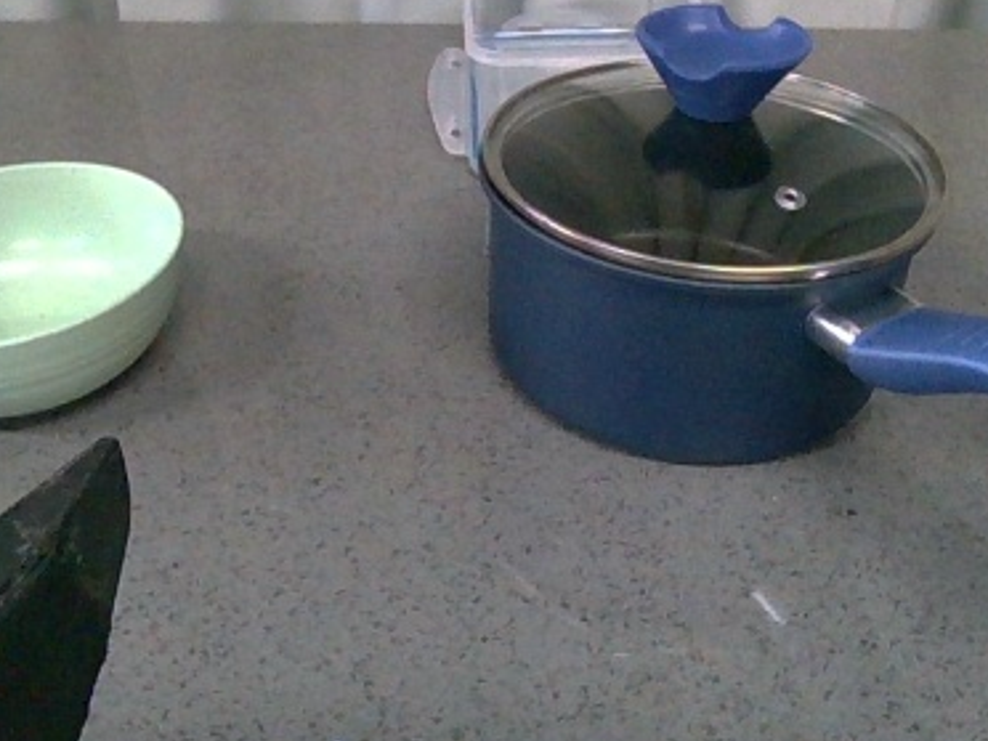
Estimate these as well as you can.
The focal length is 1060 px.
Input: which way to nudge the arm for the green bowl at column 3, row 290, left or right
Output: left
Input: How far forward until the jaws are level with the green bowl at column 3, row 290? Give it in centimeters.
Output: roughly 30.8cm
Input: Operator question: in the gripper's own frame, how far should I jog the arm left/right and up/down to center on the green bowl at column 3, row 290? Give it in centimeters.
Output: 20.6cm left, 18.3cm down
